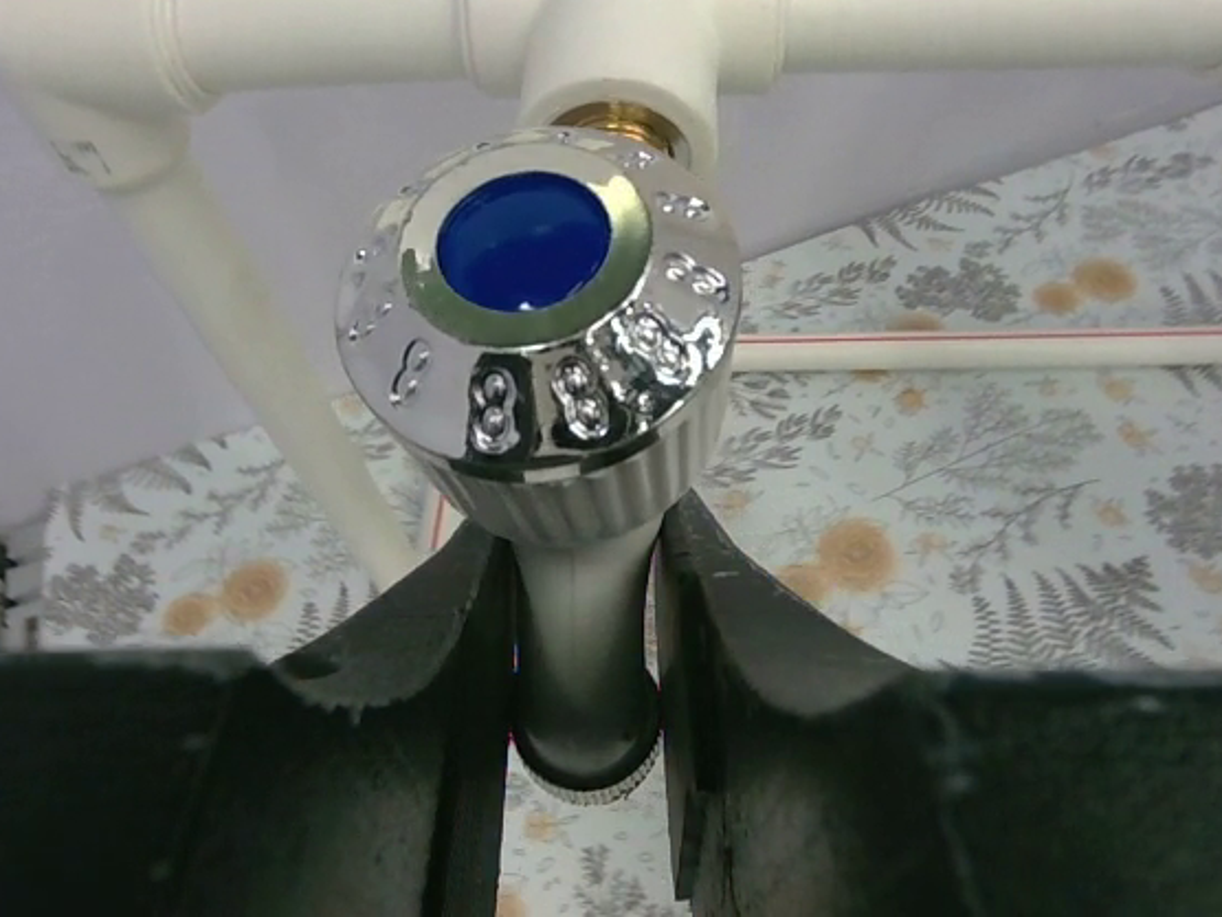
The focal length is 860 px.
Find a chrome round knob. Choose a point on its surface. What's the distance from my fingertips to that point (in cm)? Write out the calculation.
Where the fingertips would meet: pixel (592, 505), depth ≈ 14.9 cm
Chrome round knob: pixel (539, 302), depth ≈ 8.9 cm
Ahead = object depth - fingertip depth = 8.9 - 14.9 = -6.0 cm
Right of the fingertips ≈ -0.5 cm
Down from the fingertips ≈ -2.9 cm
Distance = √(ahead² + right² + down²) = √((-6.0)² + (-0.5)² + (-2.9)²) = 6.7 cm
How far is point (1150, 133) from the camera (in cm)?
69.0
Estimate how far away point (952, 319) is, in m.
0.597
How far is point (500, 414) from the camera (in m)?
0.086
